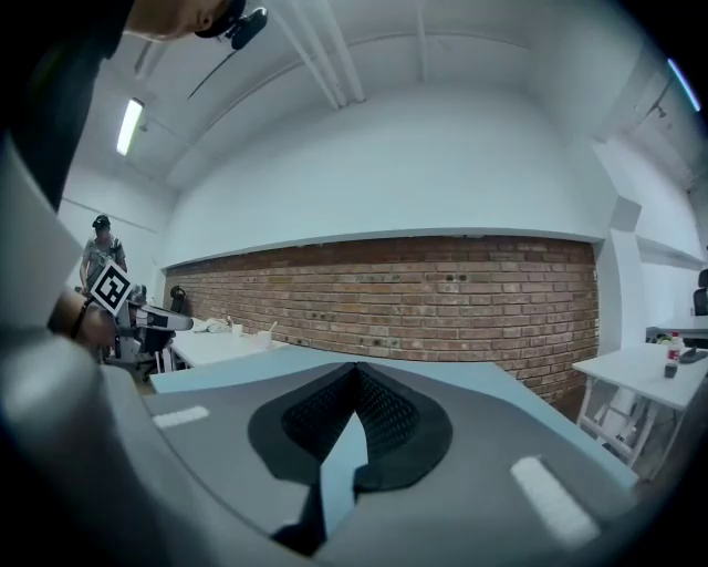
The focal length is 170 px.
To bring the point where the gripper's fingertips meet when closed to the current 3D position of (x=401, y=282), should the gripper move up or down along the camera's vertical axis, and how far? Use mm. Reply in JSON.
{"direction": "up", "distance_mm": 51}

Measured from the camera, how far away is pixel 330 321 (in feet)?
3.068

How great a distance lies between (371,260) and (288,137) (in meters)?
1.418

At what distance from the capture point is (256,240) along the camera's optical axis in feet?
3.529

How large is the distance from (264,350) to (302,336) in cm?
24.1

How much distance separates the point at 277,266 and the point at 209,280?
3.498 ft

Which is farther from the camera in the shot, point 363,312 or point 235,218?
point 235,218

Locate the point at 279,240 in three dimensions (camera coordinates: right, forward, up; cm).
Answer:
(-49.1, 99.3, 26.5)

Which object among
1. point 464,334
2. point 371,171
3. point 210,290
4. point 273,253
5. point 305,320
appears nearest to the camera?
point 464,334

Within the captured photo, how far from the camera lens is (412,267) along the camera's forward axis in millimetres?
826

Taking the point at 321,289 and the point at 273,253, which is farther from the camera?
the point at 273,253

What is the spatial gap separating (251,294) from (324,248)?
0.706m

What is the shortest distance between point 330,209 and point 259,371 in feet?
2.809

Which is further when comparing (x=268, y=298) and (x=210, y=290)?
(x=210, y=290)

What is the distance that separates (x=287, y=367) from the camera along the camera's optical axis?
630 millimetres

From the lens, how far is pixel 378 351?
0.821 metres

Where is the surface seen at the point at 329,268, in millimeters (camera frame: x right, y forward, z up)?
(-163, 985, 83)

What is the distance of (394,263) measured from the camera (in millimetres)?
860

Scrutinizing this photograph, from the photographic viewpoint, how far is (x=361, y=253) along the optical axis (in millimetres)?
931

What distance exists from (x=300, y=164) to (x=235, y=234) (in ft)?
2.535

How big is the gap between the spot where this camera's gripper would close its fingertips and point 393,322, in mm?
754

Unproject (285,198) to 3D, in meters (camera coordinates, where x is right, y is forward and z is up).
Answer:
(-0.486, 1.033, 0.577)

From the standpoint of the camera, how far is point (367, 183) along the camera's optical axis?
32.88 inches

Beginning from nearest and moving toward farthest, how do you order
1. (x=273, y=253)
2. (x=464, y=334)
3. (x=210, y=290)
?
(x=464, y=334), (x=273, y=253), (x=210, y=290)

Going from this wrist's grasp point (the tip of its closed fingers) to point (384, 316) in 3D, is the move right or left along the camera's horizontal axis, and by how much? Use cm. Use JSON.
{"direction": "right", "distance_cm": 15.0}

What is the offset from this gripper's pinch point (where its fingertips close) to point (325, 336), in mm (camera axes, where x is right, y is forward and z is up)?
(-170, 825, -256)

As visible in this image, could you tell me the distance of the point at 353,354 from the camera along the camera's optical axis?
0.859 m
